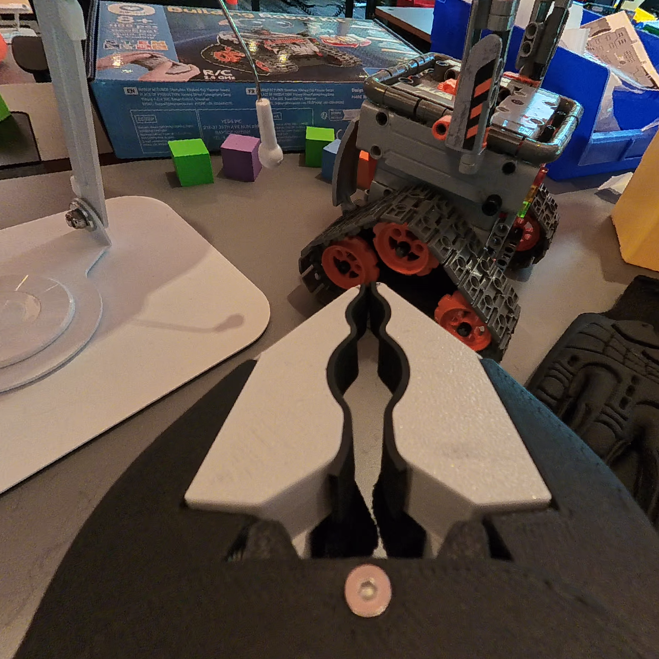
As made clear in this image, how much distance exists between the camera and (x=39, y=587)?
0.483 feet

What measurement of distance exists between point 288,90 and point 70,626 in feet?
1.19

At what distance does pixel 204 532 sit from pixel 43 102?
473 millimetres

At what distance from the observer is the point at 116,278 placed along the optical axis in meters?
0.24

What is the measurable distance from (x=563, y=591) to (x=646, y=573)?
0.01 metres

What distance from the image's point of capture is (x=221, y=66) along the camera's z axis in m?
0.33

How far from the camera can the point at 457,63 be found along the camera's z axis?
0.676 ft

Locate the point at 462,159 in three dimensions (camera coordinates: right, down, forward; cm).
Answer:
(5.7, -7.1, 15.2)

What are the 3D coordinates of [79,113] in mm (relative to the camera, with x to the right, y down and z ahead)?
(-109, -97, 183)

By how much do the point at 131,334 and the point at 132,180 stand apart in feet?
0.53

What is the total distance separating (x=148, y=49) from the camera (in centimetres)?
33.8

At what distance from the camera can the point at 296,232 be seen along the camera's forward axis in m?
0.29

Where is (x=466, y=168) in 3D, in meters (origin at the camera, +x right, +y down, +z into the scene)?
(0.058, -0.068, 0.152)

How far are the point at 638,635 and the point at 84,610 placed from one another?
0.07m

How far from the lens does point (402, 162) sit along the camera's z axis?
18.5 centimetres

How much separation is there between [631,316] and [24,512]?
0.34 meters

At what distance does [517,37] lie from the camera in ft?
1.19

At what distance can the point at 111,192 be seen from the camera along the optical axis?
0.30m
